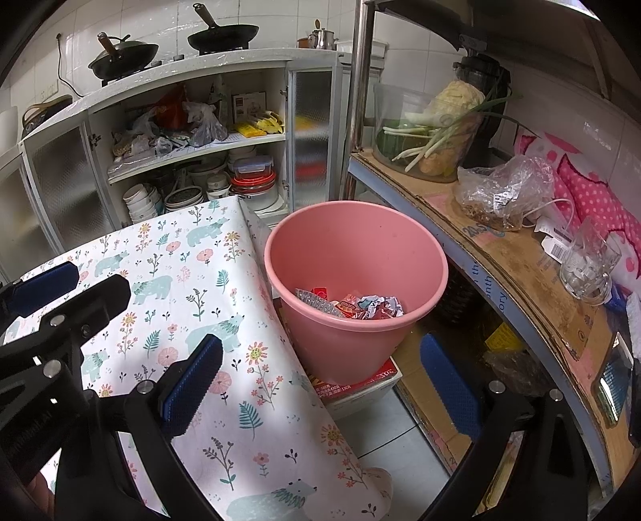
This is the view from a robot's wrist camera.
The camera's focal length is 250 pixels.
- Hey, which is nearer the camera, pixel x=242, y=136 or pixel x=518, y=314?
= pixel x=518, y=314
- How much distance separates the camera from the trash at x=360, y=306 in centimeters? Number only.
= 38.3
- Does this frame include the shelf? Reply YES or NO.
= YES
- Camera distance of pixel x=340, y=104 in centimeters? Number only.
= 49.9
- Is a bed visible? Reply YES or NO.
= NO
